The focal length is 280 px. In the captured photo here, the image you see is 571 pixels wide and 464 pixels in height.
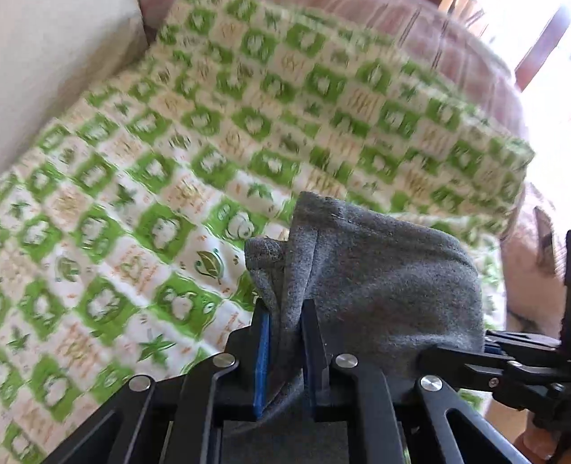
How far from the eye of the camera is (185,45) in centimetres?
28.5

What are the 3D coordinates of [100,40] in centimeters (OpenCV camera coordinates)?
(-25.9, -27.1, 25.5)

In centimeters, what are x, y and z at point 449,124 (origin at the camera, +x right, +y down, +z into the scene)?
(18.5, -12.2, 25.9)

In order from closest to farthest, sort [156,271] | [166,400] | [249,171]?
[166,400], [156,271], [249,171]

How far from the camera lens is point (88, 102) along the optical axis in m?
0.235

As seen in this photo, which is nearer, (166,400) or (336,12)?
(166,400)

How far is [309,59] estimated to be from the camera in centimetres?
27.3

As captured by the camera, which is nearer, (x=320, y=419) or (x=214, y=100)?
(x=320, y=419)

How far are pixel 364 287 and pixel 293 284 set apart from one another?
1.49 inches

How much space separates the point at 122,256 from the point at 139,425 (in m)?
0.161

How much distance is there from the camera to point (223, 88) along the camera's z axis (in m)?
0.277

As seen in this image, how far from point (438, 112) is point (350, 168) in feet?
0.435

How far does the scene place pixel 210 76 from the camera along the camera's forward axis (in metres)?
0.280

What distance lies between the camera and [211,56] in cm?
28.3

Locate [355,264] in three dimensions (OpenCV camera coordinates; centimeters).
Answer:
(3.5, 1.6, 13.7)

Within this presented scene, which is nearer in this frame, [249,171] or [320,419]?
[320,419]

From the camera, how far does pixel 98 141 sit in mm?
218

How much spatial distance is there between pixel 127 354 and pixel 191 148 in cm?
18.2

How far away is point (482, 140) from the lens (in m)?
0.256

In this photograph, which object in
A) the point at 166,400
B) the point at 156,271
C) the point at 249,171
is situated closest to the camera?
the point at 166,400

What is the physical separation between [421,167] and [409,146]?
2.6 centimetres

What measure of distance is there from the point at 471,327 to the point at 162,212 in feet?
0.717

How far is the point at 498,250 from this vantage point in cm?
25.2
